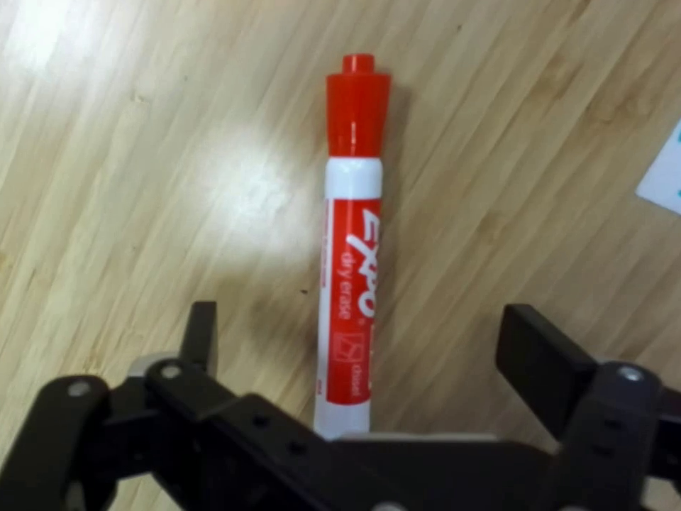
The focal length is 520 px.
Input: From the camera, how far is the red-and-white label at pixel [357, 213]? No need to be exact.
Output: 6 in
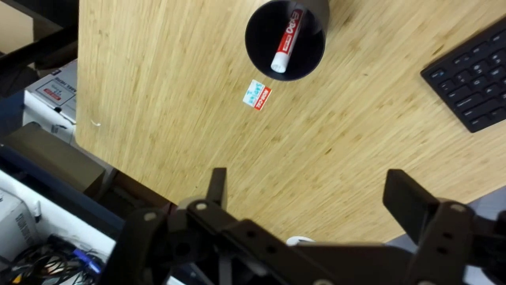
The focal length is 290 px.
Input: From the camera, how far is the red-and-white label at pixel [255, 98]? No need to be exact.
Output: 20 in
